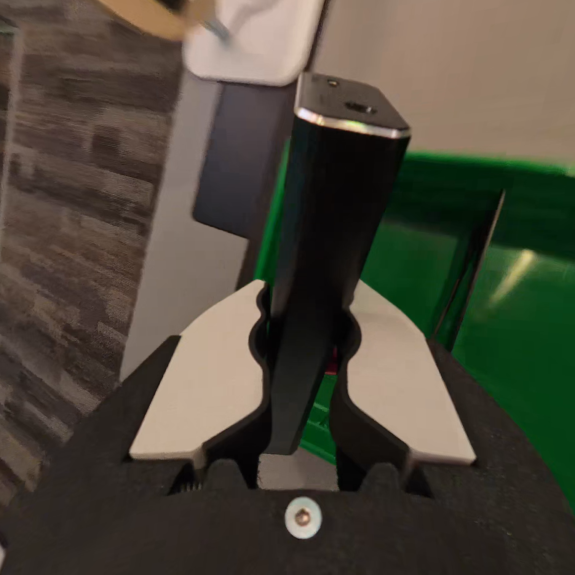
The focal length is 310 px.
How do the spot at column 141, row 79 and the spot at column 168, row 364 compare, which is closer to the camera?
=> spot at column 168, row 364
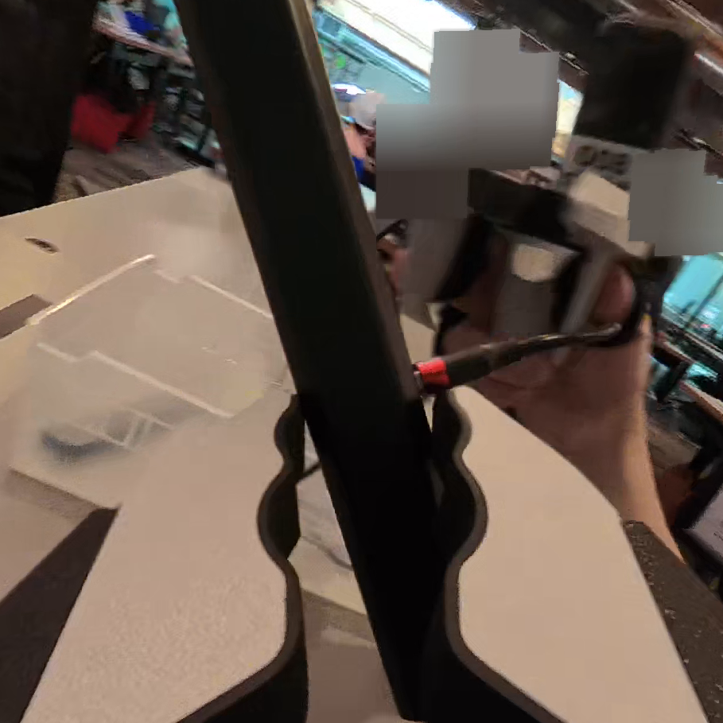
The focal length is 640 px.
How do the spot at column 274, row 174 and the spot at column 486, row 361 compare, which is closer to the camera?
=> spot at column 274, row 174
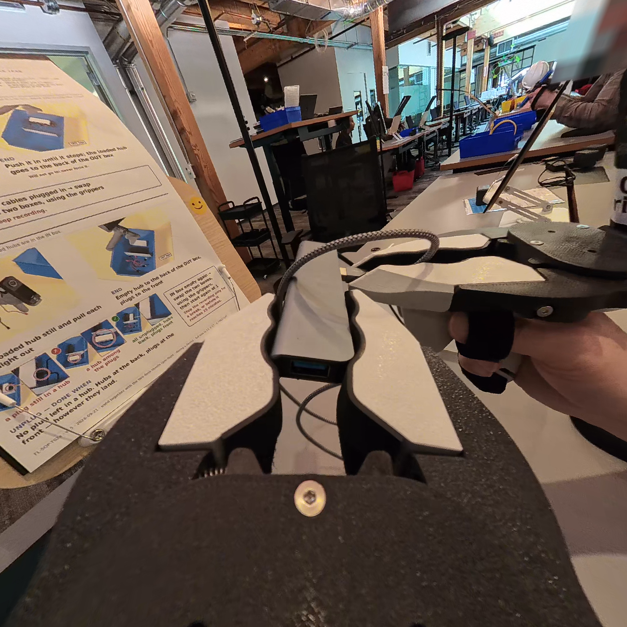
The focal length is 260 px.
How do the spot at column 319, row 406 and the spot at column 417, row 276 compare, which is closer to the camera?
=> spot at column 417, row 276
